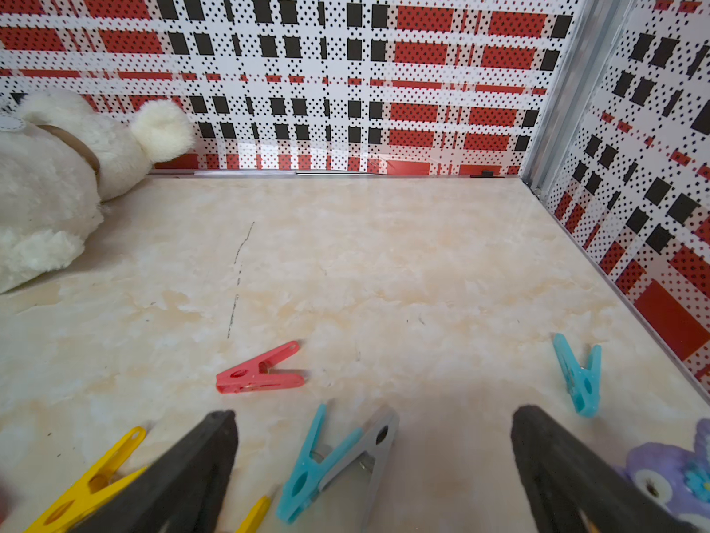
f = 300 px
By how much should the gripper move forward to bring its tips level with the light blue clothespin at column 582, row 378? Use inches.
3.9
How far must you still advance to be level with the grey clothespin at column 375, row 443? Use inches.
2.1
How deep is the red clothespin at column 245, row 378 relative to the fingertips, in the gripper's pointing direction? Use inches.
3.5
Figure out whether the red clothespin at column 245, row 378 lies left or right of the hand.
left
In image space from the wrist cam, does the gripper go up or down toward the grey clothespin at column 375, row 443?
down
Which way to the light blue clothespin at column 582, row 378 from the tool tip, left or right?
right
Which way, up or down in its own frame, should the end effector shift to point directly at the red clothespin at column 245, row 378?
down
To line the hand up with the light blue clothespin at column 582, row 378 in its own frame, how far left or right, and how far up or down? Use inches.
5.9 to the right, 3.1 down
